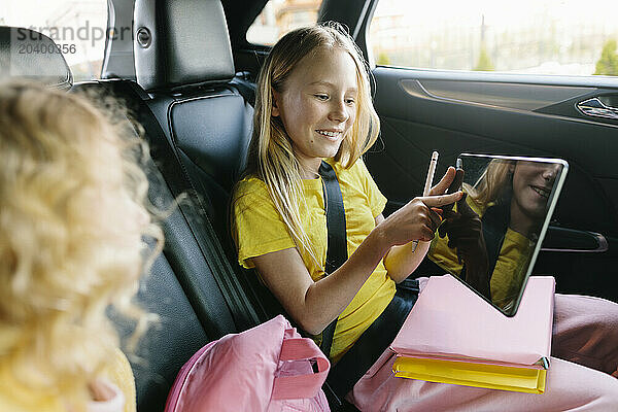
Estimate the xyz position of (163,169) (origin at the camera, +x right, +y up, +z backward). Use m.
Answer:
(-0.27, 0.07, -1.17)

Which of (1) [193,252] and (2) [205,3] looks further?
(2) [205,3]

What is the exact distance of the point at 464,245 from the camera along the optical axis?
112 centimetres

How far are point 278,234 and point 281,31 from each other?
45.2 inches

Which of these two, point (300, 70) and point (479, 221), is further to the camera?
point (300, 70)

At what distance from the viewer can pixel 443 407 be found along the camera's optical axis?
104 centimetres

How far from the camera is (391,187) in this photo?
1922 mm

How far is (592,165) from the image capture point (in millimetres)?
1573

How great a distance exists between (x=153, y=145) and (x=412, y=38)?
3.30ft

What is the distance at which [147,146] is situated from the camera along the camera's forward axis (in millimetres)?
1161

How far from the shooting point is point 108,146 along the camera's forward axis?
539mm

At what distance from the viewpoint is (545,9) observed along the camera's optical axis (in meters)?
1.64

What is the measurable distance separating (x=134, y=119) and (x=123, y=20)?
2.27 feet

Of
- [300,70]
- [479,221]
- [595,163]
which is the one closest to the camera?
[479,221]

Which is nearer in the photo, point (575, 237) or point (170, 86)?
point (170, 86)

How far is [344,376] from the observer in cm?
120

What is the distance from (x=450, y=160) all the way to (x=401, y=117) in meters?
0.20

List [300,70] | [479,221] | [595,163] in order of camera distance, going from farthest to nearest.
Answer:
[595,163], [300,70], [479,221]

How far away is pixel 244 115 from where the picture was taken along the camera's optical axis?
1502 millimetres

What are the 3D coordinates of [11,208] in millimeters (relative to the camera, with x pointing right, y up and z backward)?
(-225, -2, -470)

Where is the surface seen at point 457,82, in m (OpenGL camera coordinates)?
(0.42, 0.35, -1.76)

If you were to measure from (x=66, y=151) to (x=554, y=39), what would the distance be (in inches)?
58.4

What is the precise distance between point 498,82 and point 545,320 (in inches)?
30.9
